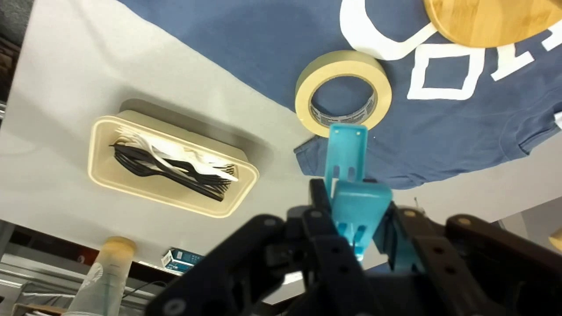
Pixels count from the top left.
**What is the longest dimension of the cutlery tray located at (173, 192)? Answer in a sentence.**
Taking its longest dimension, the cutlery tray located at (173, 192) measures about 0.227 m.

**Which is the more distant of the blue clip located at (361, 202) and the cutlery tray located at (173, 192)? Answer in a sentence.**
Checking the blue clip located at (361, 202) against the cutlery tray located at (173, 192), the farther from the camera turns out to be the cutlery tray.

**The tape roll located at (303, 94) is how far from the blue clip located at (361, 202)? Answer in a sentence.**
The estimated distance from the tape roll located at (303, 94) to the blue clip located at (361, 202) is 0.259 m.

